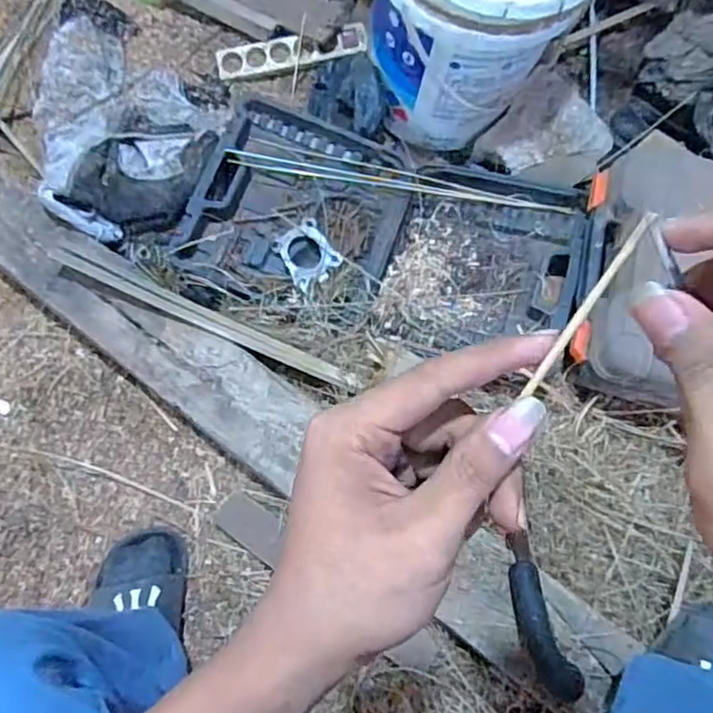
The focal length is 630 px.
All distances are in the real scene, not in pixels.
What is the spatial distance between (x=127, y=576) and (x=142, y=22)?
0.960 metres

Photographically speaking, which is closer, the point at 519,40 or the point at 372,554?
the point at 372,554

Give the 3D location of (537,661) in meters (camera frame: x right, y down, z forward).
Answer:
(0.195, 0.328, 0.676)

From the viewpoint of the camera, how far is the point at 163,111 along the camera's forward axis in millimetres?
1023

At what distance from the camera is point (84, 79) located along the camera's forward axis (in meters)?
1.018

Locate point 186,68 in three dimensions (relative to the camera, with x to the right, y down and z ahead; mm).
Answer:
(-301, -510, 1114)

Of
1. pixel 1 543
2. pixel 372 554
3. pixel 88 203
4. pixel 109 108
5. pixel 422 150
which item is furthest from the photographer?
pixel 422 150

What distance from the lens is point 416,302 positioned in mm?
925

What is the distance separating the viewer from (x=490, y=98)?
943 millimetres

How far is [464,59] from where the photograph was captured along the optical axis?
86.6 cm

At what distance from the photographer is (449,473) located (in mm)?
225

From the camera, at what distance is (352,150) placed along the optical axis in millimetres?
1015

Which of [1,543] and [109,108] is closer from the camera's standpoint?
[1,543]

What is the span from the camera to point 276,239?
0.932 m

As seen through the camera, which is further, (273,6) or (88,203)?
(273,6)

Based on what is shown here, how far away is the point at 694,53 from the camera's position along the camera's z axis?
1.060 m

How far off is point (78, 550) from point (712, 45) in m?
1.249

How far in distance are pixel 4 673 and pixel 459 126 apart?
3.076 feet

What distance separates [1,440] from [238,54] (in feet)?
2.531

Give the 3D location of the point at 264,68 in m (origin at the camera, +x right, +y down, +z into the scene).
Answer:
(-0.166, -0.523, 1.141)

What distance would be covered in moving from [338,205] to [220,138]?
0.214 m

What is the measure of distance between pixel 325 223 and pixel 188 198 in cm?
20.5

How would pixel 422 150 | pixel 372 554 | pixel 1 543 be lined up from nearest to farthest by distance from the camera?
pixel 372 554 → pixel 1 543 → pixel 422 150
